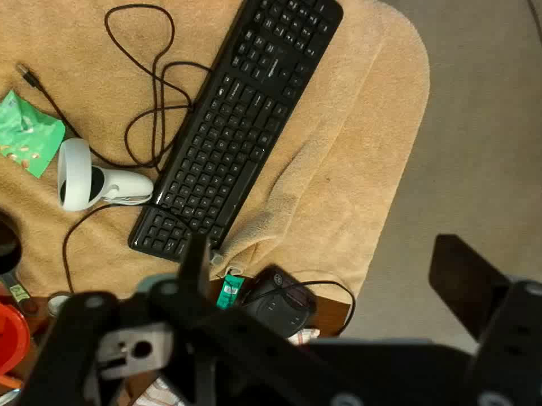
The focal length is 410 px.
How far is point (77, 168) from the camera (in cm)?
50.2
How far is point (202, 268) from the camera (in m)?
0.132
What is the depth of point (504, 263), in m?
2.304
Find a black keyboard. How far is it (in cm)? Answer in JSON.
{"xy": [238, 129], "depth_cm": 60.9}
